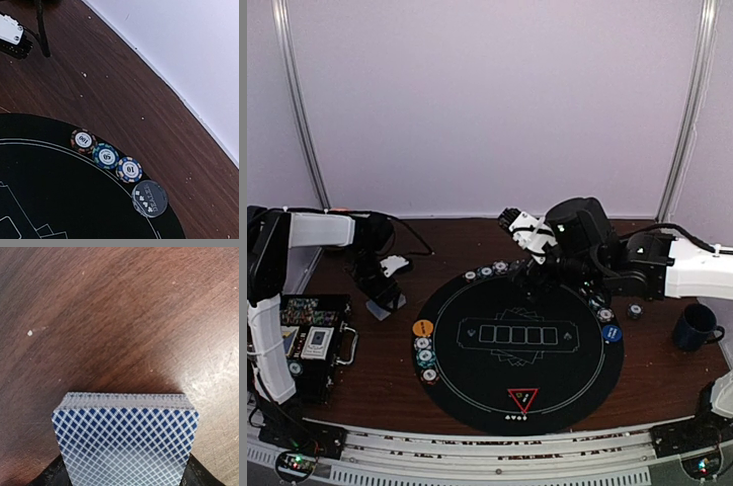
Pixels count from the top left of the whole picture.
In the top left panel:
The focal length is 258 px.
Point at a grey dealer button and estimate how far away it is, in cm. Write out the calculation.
Location: (149, 199)
Opposite edges: (135, 185), (163, 213)
Size in the image = sqrt((163 - 135)^2 + (213 - 185)^2) = 40 px
Real size: about 6.1 cm
Depth = focal length * real size / size in the image = 258 * 6.1 / 40 = 39.3 cm
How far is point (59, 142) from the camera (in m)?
0.38
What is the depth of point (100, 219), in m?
0.34
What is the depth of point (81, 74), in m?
0.48
